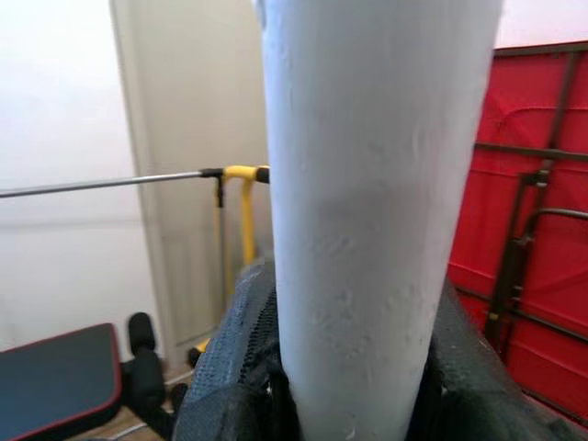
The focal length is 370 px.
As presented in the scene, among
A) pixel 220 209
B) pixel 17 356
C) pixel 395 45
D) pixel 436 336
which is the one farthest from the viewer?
pixel 220 209

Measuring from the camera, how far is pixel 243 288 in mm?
75

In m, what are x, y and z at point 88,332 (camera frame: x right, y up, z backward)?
(-0.471, -0.265, -0.849)

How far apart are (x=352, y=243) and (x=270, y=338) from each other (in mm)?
23

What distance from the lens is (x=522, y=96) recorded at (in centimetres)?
81.8

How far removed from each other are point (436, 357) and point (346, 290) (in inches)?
0.80

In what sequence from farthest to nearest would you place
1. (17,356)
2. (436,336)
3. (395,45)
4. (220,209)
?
(220,209)
(17,356)
(436,336)
(395,45)

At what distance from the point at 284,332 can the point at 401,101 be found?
0.039 metres

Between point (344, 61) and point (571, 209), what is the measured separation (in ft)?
3.097

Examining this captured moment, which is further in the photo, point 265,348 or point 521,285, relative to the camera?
point 521,285

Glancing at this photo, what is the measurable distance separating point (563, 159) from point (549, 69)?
0.190 meters

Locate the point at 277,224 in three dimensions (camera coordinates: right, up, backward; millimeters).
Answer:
(-3, -1, -61)

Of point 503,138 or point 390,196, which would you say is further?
point 503,138

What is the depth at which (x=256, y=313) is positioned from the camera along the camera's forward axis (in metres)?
0.068

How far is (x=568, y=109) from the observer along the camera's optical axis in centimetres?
76.4

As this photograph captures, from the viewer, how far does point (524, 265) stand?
865 mm

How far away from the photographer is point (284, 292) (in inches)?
2.38

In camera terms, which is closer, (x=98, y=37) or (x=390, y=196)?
(x=390, y=196)

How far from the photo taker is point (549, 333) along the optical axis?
0.859m

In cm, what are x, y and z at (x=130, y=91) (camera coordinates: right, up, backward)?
(-46.2, 35.2, -104.5)

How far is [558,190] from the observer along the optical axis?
0.801 meters

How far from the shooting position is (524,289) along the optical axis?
884 mm

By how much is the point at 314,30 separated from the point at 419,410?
6.1cm
